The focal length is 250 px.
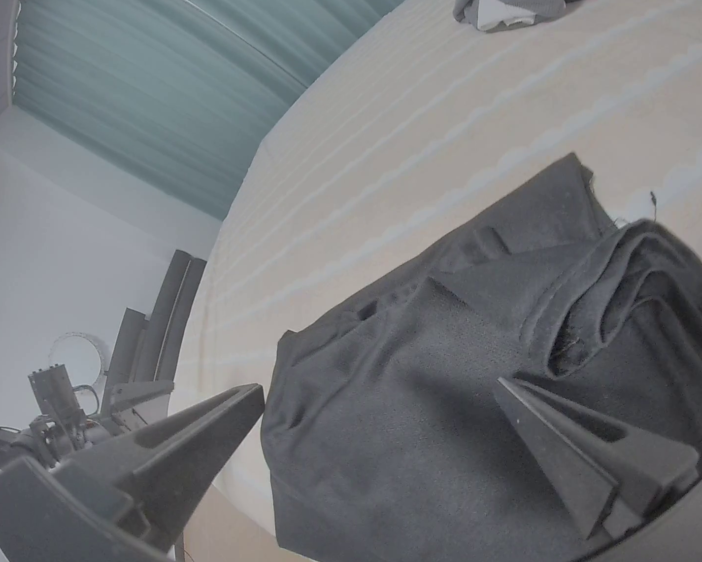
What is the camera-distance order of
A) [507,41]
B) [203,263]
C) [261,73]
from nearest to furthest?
[507,41] → [261,73] → [203,263]

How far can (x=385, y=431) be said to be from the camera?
13.0cm

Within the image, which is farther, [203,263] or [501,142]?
[203,263]

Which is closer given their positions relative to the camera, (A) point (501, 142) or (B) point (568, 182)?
(B) point (568, 182)

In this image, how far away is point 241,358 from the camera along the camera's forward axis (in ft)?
1.207

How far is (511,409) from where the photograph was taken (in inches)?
2.92

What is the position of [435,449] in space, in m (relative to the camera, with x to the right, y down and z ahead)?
(0.039, 0.081, 0.106)

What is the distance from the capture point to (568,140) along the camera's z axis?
0.390 ft

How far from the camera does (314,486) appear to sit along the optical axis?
151mm

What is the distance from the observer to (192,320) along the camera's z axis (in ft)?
2.475

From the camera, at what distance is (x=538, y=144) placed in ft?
0.447

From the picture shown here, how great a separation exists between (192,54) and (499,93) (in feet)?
5.866

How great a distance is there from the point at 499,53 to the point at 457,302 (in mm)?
282

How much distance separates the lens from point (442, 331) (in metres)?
0.141

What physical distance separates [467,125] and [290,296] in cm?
27.2

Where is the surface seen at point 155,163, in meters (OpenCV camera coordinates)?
(-1.653, -0.927, 1.708)

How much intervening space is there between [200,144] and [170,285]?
3.784 ft

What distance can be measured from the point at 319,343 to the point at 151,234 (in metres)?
2.472

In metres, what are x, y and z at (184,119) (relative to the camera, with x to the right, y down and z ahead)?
(-1.190, -1.087, 1.405)

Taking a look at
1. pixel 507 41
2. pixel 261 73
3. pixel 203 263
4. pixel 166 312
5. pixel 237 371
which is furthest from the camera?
pixel 203 263

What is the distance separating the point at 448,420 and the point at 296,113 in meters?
1.122

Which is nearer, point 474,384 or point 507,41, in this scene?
point 474,384

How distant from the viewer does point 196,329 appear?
676mm
